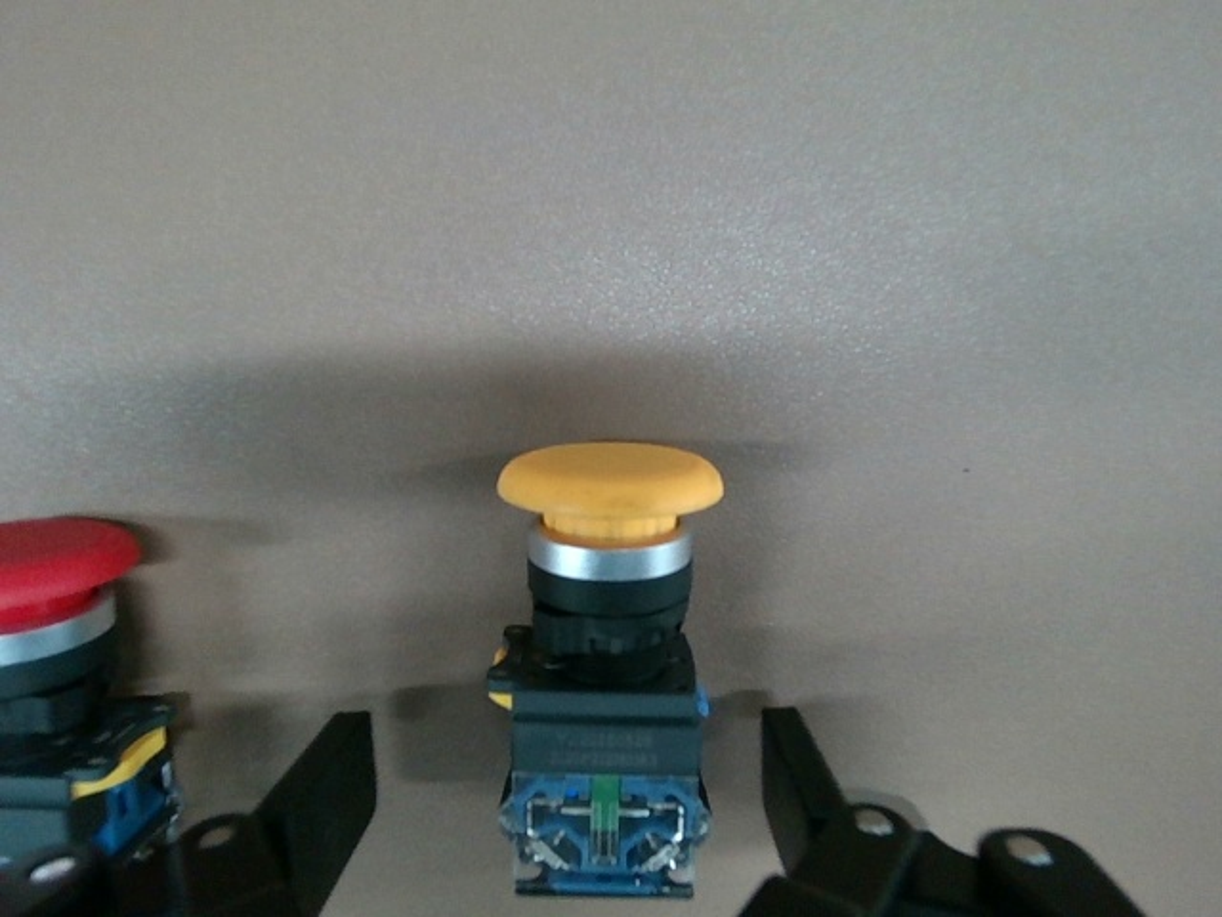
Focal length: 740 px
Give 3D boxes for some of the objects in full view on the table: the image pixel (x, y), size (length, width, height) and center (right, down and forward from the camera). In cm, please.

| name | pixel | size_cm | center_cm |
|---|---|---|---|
| yellow push button switch | [606, 493] | [3.9, 1.6, 2.4] | [0.0, 0.5, 13.8] |

